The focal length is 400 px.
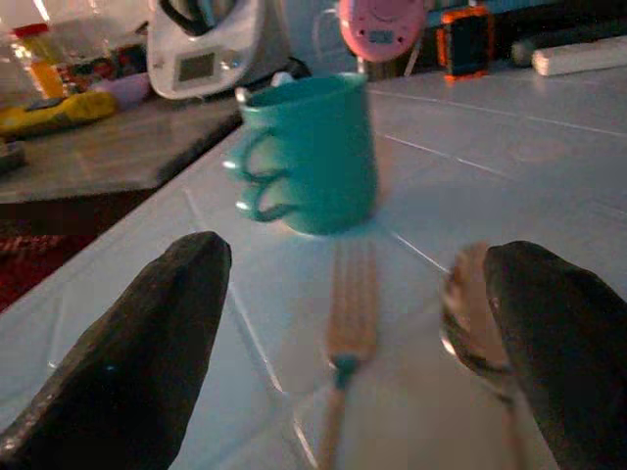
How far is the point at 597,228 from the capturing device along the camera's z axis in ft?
0.662

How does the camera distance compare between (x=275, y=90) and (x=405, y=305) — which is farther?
(x=275, y=90)

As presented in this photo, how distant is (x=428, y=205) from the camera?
0.259 meters

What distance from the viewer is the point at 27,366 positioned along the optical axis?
0.686ft

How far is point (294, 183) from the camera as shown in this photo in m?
0.228

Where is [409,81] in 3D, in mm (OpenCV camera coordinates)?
(142, -215, 573)

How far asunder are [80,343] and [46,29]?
129.9 centimetres

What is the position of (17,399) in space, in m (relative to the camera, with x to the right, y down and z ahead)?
(-0.142, 0.082, 0.189)

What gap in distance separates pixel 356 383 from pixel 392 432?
0.024m

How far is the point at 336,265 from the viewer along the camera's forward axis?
225mm

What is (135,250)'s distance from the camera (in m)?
0.301

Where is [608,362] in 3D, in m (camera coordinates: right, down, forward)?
(0.046, 0.021, 0.061)

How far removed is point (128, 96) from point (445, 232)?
94.7 cm

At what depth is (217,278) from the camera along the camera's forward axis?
0.092m

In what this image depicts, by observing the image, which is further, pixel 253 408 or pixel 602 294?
pixel 253 408

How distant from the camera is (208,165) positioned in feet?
1.452

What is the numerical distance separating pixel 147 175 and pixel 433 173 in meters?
0.331

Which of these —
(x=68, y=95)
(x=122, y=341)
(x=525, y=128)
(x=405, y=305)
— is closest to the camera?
(x=122, y=341)

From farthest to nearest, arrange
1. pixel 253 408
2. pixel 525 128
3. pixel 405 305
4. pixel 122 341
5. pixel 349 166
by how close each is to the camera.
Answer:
pixel 525 128, pixel 349 166, pixel 405 305, pixel 253 408, pixel 122 341

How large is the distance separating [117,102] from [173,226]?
776mm

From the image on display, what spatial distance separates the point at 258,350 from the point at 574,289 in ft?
0.454

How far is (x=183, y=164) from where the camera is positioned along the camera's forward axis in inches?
19.84
